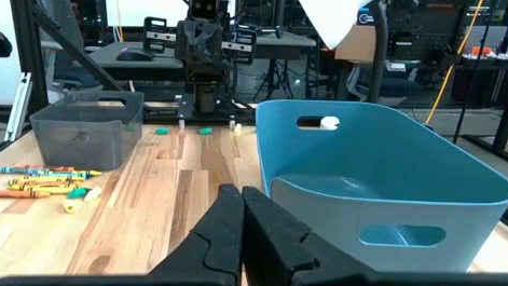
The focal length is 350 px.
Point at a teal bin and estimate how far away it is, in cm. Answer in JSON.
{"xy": [390, 191], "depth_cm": 44.2}
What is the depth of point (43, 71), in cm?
72.2
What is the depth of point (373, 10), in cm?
63.3
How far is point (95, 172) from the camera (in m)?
0.530
